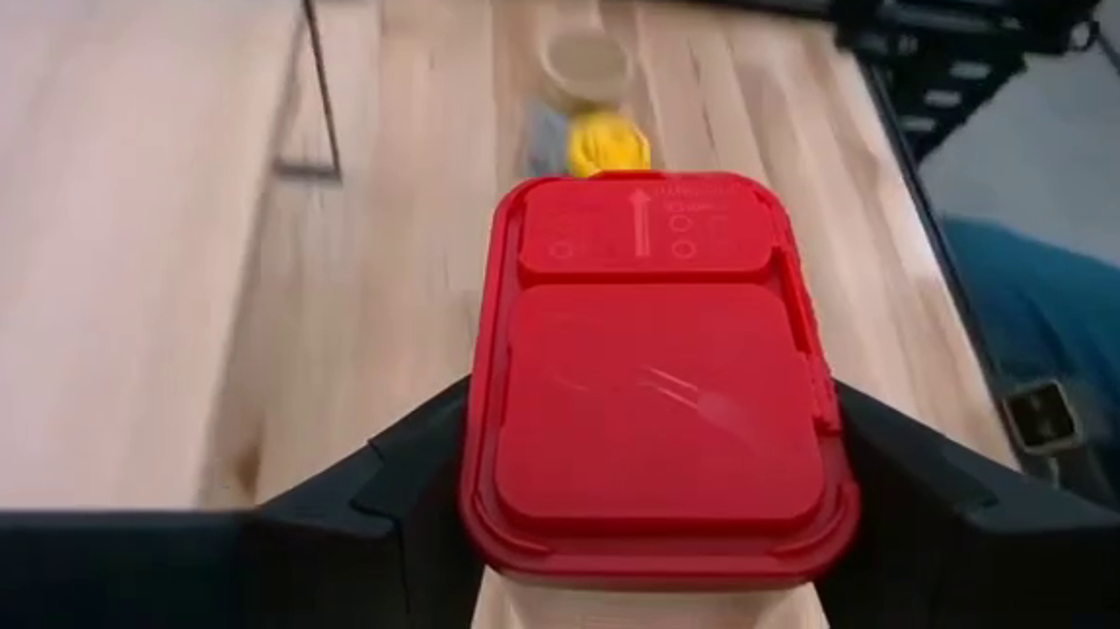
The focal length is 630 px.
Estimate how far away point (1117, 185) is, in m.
1.874
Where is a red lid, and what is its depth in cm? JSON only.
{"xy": [657, 474], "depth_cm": 7.5}
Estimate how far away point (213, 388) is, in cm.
21.0
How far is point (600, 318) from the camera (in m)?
0.089
